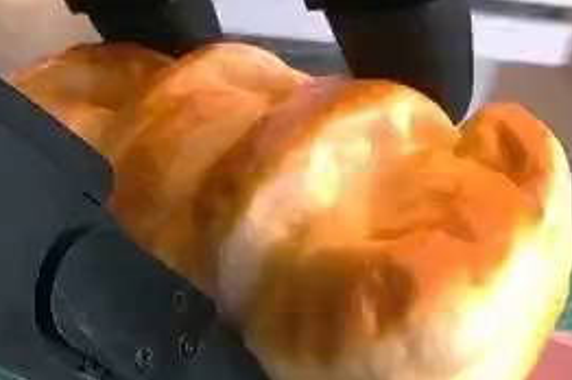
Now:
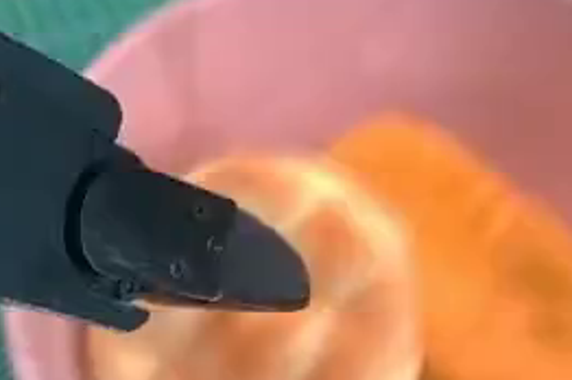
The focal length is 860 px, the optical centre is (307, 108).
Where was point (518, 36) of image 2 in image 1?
out of view
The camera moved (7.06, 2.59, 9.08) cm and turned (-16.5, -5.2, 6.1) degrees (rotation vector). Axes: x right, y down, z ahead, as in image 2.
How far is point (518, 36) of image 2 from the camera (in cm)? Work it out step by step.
Match in image 1: out of view, so can't triangulate
Depth ≈ 26.4 cm
